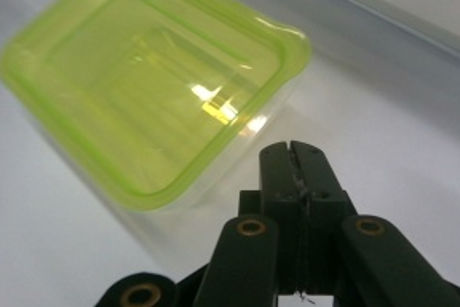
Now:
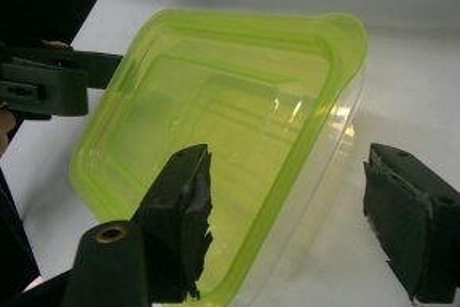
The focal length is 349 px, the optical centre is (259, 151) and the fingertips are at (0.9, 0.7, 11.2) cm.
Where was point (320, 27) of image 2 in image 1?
[282, 35]
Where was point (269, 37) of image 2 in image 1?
[241, 25]
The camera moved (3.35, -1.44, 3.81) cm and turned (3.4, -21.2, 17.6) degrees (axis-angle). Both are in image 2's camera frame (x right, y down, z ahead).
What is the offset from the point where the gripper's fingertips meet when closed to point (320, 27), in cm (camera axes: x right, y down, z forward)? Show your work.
Match in image 1: (282, 35)
Lens distortion: small
Without the rotation = (282, 35) rotated by (-3.4, 21.2, -17.6) degrees = (380, 27)
Parallax in x = 380 - 320 = 60 px
Pixels from centre = 380 - 259 = 121 px
Depth = (focal length * move right - pixels from centre * move ahead) / parallax = (349 * 3.35 - 121 * 3.81) / 60 = (1169.15 - 461.01) / 60 = 708.14 / 60 = 11.8 cm
Right of the camera = (x - centre x) * depth / focal length = (320 - 259) * 11.8 / 349 = 2.1 cm
Down from the camera = (y - centre y) * depth / focal length = (27 - 151) * 11.8 / 349 = -4.2 cm
Offset = (right, down, depth) - fingertips = (2.1, -4.2, 11.8) - (0.9, 0.7, 11.2) = (1.2, -4.9, 0.6) cm
Between the fingers? no
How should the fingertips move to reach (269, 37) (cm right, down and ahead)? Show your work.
Match in image 1: (241, 25)
Lens distortion: small
Without the rotation = (241, 25) rotated by (-3.4, 21.2, -17.6) degrees = (335, 36)
Parallax in x = 335 - 269 = 66 px
Pixels from centre = 335 - 259 = 76 px
Depth = (focal length * move right - pixels from centre * move ahead) / parallax = (349 * 3.35 - 76 * 3.81) / 66 = (1169.15 - 289.56) / 66 = 879.59 / 66 = 13.3 cm
Right of the camera = (x - centre x) * depth / focal length = (269 - 259) * 13.3 / 349 = 0.4 cm
Down from the camera = (y - centre y) * depth / focal length = (37 - 151) * 13.3 / 349 = -4.3 cm
Offset = (right, down, depth) - fingertips = (0.4, -4.3, 13.3) - (0.9, 0.7, 11.2) = (-0.5, -5.0, 2.1) cm
Between the fingers? no
